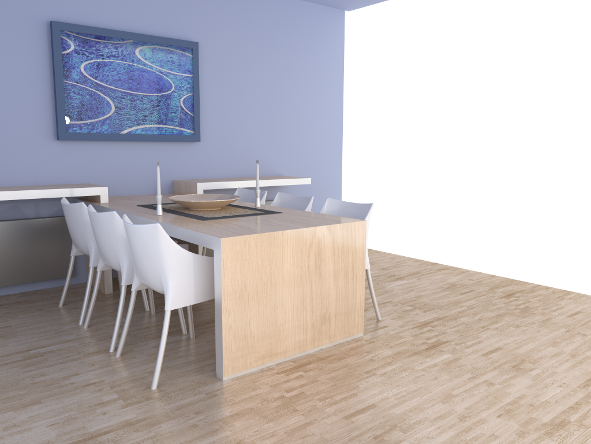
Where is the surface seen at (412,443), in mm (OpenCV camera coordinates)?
(461, 869, 2010)

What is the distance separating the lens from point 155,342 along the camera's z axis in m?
3.03

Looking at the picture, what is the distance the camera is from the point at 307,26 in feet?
18.2

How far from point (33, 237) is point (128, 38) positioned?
5.90 ft

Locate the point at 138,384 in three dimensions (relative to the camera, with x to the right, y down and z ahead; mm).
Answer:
(-769, 791, 2502)

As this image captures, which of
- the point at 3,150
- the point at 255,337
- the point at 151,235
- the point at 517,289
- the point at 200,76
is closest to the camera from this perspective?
the point at 151,235

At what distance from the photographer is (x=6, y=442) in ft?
6.57

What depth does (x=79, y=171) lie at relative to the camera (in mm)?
4234

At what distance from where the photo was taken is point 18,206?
157 inches

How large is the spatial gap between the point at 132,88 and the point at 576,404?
12.7 ft

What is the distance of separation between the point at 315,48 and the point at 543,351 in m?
3.99

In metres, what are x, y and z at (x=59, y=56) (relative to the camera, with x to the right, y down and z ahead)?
(-1.83, -1.28, 3.97)

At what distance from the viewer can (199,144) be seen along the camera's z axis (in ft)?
16.0

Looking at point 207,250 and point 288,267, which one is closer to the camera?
point 288,267

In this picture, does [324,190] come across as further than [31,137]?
Yes

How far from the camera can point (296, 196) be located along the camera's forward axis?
402cm

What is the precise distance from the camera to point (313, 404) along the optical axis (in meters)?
2.31

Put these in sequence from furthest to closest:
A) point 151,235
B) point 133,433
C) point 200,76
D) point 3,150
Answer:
point 200,76
point 3,150
point 151,235
point 133,433

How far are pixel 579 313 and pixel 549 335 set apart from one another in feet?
1.95

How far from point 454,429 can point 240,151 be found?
366 centimetres

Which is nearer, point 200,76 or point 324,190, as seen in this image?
point 200,76

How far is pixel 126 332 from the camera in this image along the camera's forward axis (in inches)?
111

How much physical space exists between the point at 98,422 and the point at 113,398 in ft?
0.71
